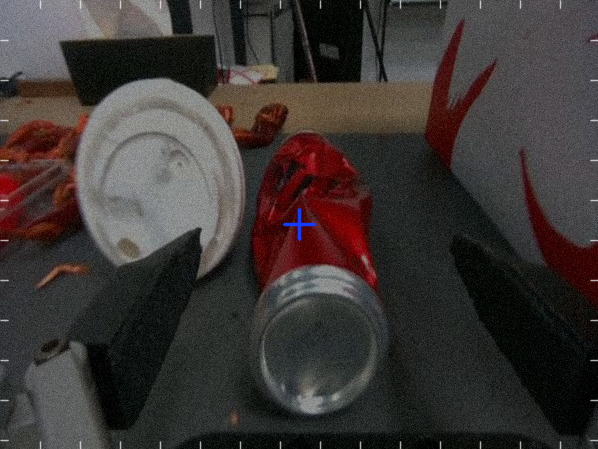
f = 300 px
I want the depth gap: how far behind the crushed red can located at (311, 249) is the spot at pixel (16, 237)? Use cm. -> ~9.5 cm
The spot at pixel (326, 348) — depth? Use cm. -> ~11.5 cm
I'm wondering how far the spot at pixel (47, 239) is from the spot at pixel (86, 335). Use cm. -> ~20.9 cm
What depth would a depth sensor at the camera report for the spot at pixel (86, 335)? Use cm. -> ~7.2 cm
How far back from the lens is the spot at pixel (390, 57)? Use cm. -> ~245.6 cm
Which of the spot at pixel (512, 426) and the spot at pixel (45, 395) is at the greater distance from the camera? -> The spot at pixel (512, 426)
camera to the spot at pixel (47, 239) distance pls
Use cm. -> ~22.7 cm
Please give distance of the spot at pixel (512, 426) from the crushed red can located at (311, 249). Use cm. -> ~9.9 cm
